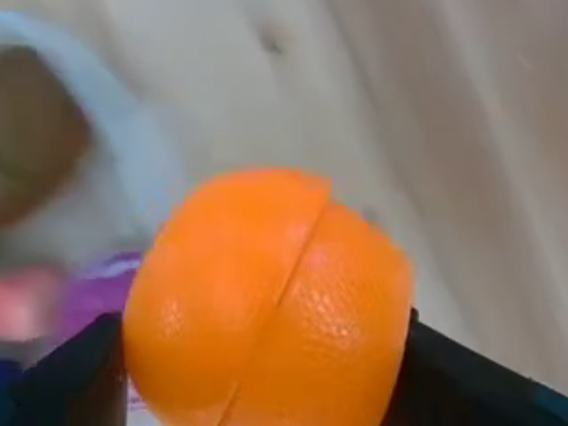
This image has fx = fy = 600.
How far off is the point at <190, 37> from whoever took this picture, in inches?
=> 8.6 inches
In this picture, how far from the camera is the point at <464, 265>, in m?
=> 0.226 metres
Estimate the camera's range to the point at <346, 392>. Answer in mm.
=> 87 millimetres
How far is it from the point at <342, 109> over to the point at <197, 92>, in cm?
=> 5.3 centimetres
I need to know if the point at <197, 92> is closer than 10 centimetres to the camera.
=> no
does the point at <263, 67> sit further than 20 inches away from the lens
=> no
